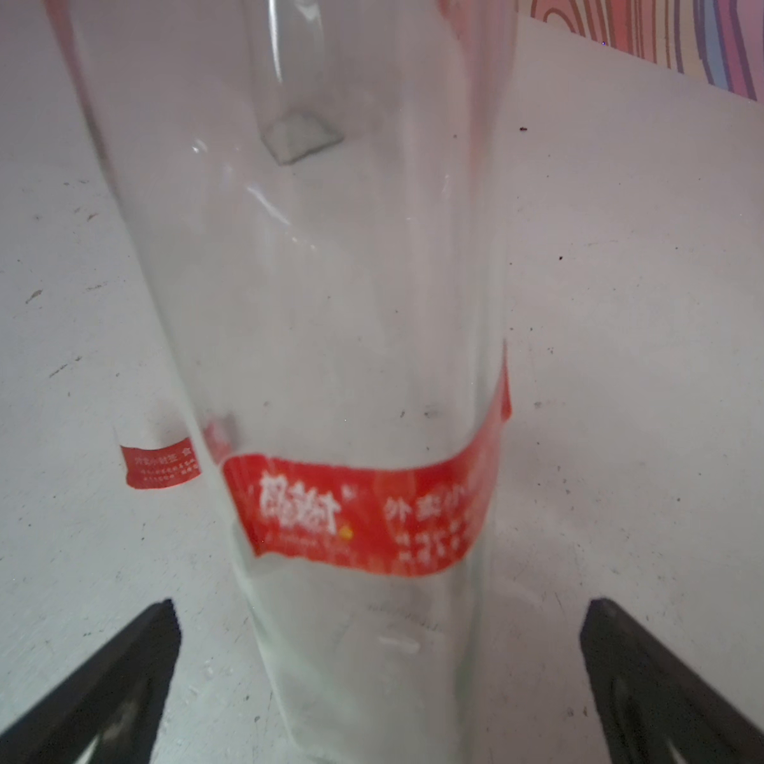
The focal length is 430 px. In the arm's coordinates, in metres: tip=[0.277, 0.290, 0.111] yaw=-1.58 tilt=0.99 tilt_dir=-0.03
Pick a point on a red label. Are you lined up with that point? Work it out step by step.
Red label: at (165, 468)
Where the gripper would land if lowered vertically: (376, 635)
Gap right in the image ~ -0.106 m
Gap up in the image ~ 0.066 m
Image right, in the arm's axes = (cos(yaw), sin(yaw)) = (cos(-1.58), sin(-1.58)) = (-0.009, -1.000)
Image up, in the arm's axes = (-sin(yaw), cos(yaw)) = (1.000, -0.009)
Move = gap right * image right + gap up * image up = -0.106 * (-0.009, -1.000) + 0.066 * (1.000, -0.009) = (0.067, 0.105) m
Target = tip + move = (0.277, 0.290) + (0.067, 0.105) = (0.344, 0.395) m
Distance to move = sqrt(0.067**2 + 0.105**2) = 0.125 m
Lined up (within 0.02 m)? 0.125 >= 0.02, so no
